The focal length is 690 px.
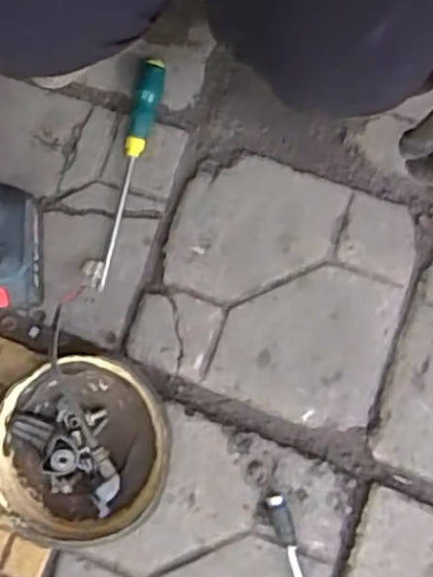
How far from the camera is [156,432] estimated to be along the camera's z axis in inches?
25.90

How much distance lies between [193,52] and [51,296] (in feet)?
0.982

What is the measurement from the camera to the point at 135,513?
25.13 inches

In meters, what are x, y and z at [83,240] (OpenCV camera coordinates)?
(-0.138, -0.050, 0.703)

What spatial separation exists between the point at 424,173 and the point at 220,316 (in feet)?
0.767

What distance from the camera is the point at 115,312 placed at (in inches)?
27.53

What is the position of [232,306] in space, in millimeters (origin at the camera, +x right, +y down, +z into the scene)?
(14, 16, 700)

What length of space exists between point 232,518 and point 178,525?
5.1cm

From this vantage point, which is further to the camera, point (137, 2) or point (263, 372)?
point (263, 372)

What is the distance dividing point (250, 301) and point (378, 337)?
4.97 inches

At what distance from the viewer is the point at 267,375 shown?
693mm

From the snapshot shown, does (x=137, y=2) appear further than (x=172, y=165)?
No

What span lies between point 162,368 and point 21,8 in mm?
403

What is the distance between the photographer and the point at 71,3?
38.9 cm

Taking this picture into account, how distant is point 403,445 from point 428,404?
45mm

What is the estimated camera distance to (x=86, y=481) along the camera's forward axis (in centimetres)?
66.0

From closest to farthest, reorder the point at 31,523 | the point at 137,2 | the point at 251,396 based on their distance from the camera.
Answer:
the point at 137,2 → the point at 31,523 → the point at 251,396

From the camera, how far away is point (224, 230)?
0.706 metres

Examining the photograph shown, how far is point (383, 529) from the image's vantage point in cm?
67.7

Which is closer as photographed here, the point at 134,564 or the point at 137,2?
the point at 137,2

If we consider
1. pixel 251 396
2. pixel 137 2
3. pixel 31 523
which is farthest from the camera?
pixel 251 396

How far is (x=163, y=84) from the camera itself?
0.715 m

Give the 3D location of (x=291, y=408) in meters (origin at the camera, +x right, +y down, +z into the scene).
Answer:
(0.069, 0.112, 0.691)
